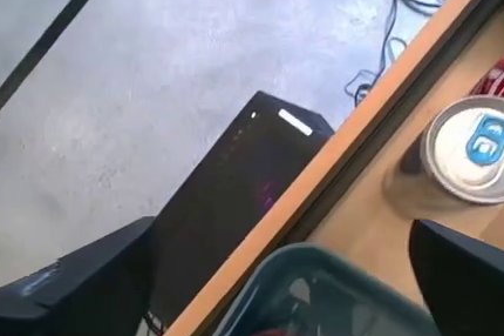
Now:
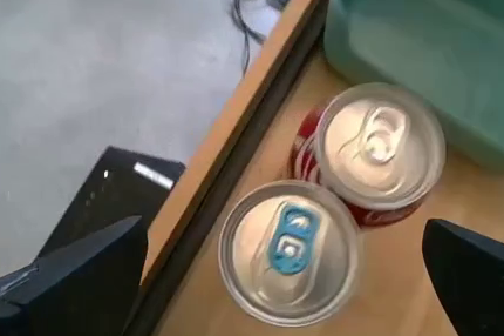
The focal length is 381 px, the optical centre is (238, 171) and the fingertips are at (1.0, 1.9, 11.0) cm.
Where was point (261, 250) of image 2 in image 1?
[460, 145]
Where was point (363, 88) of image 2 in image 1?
out of view
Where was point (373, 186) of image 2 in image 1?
out of view
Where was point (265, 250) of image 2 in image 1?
[463, 145]
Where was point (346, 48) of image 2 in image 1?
out of view
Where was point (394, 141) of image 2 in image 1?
out of view
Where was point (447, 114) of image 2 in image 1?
out of view
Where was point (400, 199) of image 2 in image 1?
out of view
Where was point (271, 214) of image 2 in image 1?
[471, 120]
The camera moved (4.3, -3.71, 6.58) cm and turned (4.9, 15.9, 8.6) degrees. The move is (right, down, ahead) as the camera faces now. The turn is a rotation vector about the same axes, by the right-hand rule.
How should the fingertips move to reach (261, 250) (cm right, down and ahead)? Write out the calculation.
In image 1: (460, 145)
Lens distortion: small
With the camera's turn undone = (460, 145) rotated by (-4.9, -15.9, -8.6) degrees = (332, 157)
Disparity in y = 157 - 250 = -93 px
Pixels from centre = 157 - 171 = -14 px
Depth = (focal length × move down - pixels from centre × move ahead) / disparity = (381 × (-3.71) - (-14) × 6.58) / (-93) = (-1413.51 - (-92.12)) / (-93) = -1321.39 / (-93) = 14.2 cm
Right of the camera = (x - centre x) × depth / focal length = (261 - 238) × 14.2 / 381 = 0.9 cm
Down from the camera = (y - centre y) × depth / focal length = (250 - 171) × 14.2 / 381 = 2.9 cm
Offset = (right, down, depth) - fingertips = (0.9, 2.9, 14.2) - (1.0, 1.9, 11.0) = (-0.1, 1.0, 3.2) cm
Between the fingers? no
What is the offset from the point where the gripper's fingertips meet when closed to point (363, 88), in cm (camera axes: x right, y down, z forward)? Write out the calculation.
In image 1: out of view, so can't triangulate
Depth ≈ 16.9 cm
Right of the camera = (x - centre x) × depth / focal length = (363 - 238) × 16.9 / 381 = 5.5 cm
Down from the camera = (y - centre y) × depth / focal length = (88 - 171) × 16.9 / 381 = -3.7 cm
Offset = (right, down, depth) - fingertips = (5.5, -3.7, 16.9) - (1.0, 1.9, 11.0) = (4.5, -5.6, 5.9) cm
Between the fingers? no
